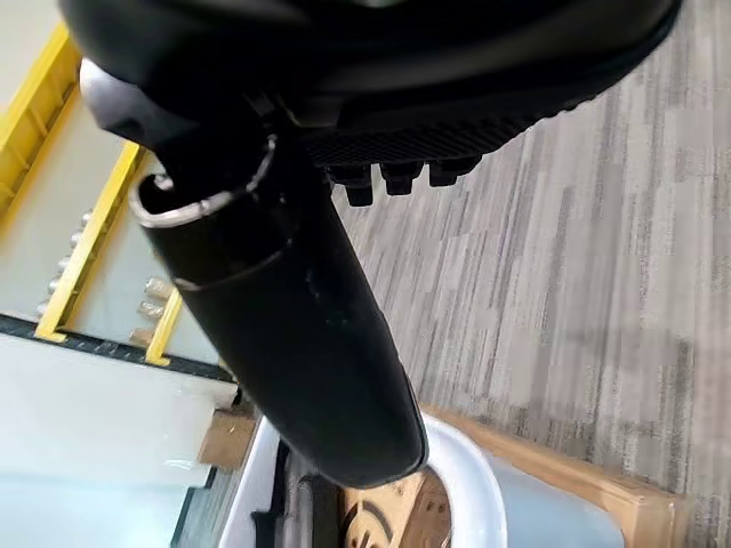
**Which is farther away in this picture, pixel (565,338) or pixel (308,395)?**
pixel (565,338)

**is pixel (352,452) closer than 40 mm to the camera
Write 1 for yes and 0 for no.**
0

**Depth-wise, which is further back, pixel (455,279) or pixel (94,445)?**
pixel (94,445)

